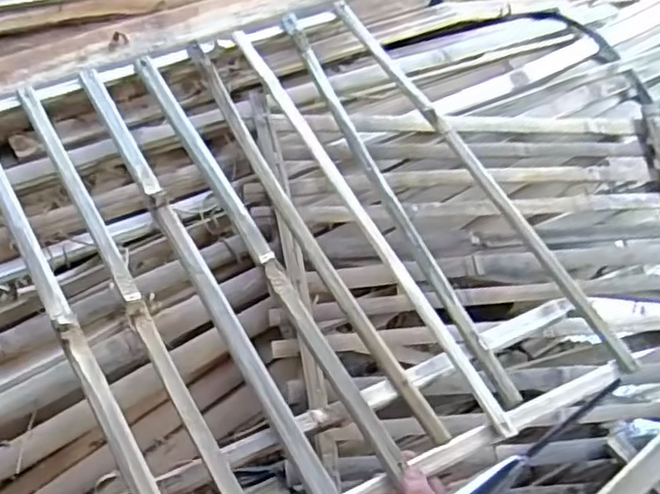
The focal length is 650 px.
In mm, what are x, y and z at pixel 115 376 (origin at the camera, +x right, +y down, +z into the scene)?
(-201, 121, 578)

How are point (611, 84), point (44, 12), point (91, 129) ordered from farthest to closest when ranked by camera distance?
point (611, 84), point (44, 12), point (91, 129)

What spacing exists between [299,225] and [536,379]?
11.01 inches

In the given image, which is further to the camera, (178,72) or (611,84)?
(611,84)

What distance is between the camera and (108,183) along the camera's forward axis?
67.9 centimetres

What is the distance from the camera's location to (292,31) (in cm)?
80.1

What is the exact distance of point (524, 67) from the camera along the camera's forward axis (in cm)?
90.1

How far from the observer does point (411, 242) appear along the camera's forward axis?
0.650 m

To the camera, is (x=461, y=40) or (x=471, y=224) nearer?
(x=471, y=224)

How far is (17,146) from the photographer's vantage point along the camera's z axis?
0.672 metres

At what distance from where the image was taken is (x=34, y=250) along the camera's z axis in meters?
0.542

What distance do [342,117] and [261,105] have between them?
0.090 metres

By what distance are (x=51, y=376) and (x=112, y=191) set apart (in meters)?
0.212

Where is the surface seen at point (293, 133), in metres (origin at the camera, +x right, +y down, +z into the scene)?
(-0.045, -0.121, 0.738)

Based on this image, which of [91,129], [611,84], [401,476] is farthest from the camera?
[611,84]

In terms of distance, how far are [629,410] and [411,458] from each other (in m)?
0.333

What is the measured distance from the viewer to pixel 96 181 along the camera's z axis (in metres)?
0.683

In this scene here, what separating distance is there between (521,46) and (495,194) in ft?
1.090

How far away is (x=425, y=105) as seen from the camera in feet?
2.524

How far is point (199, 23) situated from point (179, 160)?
0.209 metres

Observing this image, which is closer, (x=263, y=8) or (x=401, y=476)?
(x=401, y=476)

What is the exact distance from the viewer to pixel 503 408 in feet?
1.804

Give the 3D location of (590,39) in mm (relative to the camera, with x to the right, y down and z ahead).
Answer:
(328, -263, 967)
